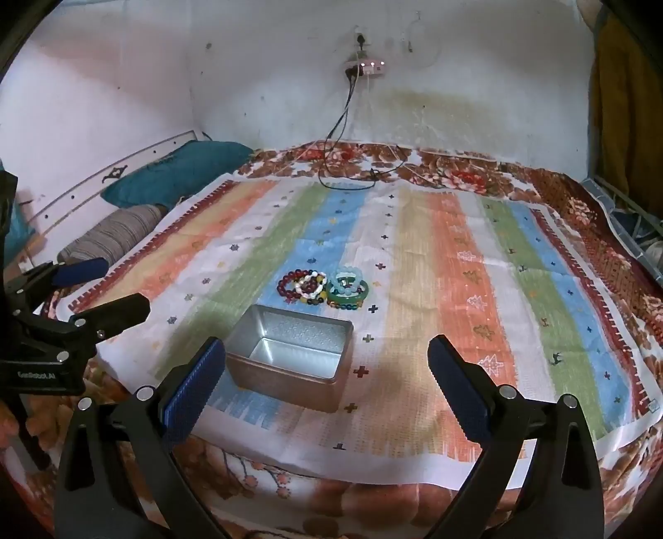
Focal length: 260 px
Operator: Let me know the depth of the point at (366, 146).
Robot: 102.6cm
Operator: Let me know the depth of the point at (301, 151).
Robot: 107.8cm
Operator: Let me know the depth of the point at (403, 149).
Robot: 96.3cm
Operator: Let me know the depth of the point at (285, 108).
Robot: 101.8cm
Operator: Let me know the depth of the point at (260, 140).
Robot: 115.3cm
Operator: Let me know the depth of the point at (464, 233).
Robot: 57.7cm
